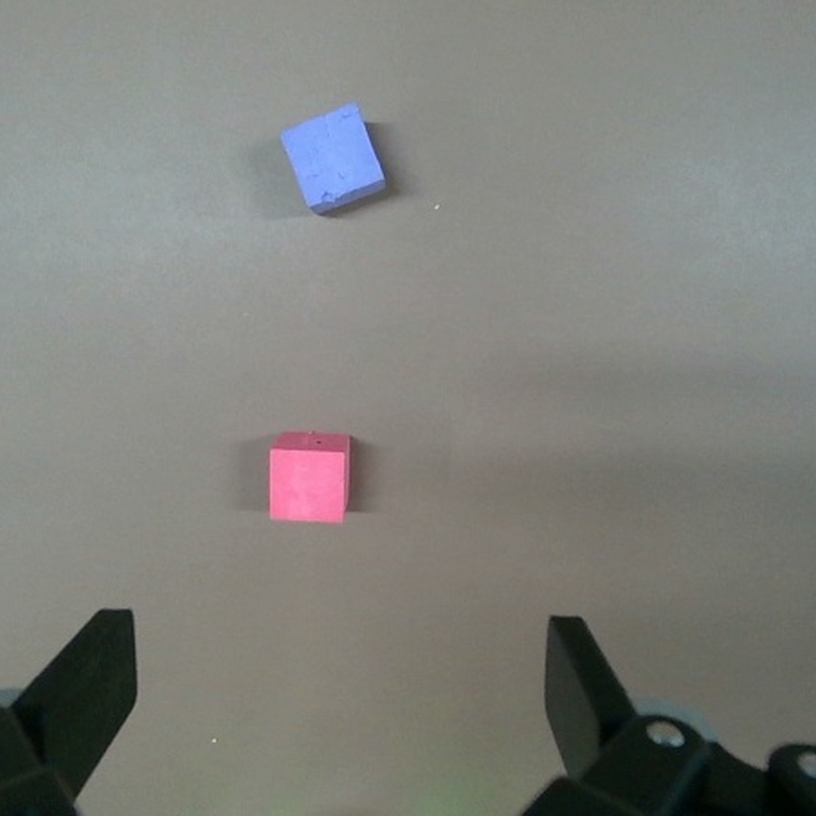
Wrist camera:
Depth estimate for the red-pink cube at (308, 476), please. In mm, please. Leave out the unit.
555
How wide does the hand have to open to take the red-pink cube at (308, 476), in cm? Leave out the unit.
6.5
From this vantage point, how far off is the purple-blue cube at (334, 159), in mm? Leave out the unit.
516
